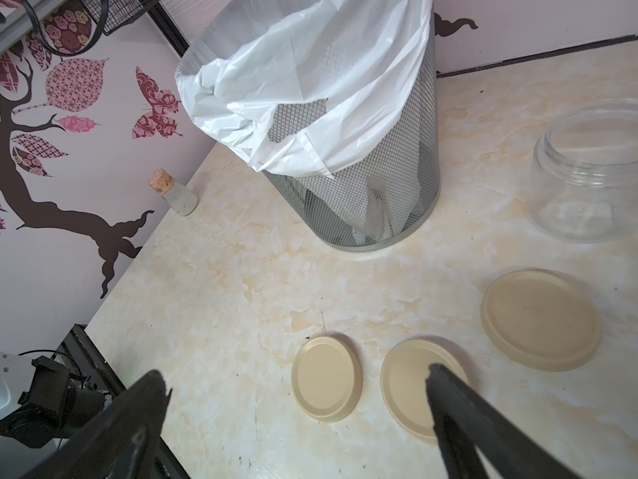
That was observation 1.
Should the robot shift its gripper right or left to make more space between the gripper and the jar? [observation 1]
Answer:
left
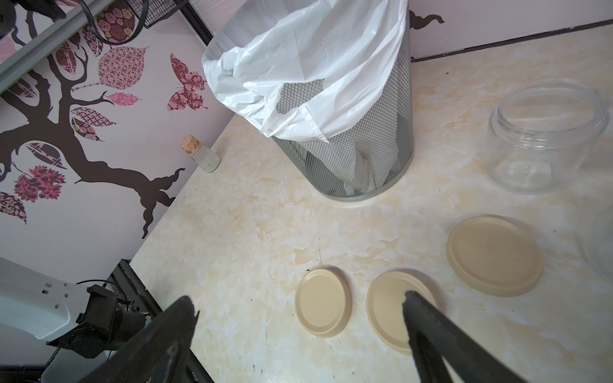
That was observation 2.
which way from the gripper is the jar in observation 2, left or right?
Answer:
right
